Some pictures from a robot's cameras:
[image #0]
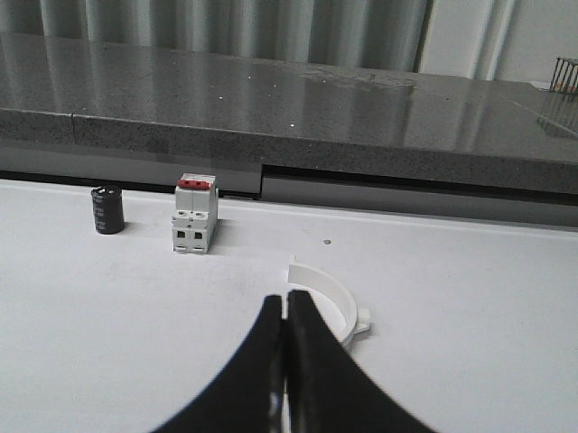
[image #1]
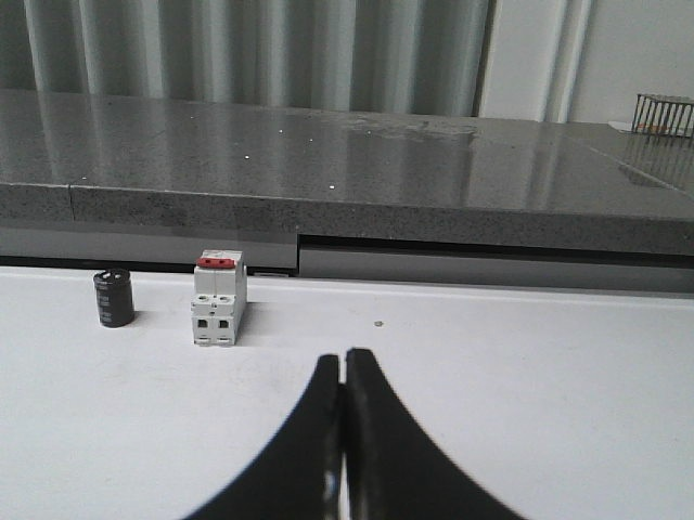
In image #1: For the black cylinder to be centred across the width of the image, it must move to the right.
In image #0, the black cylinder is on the left.
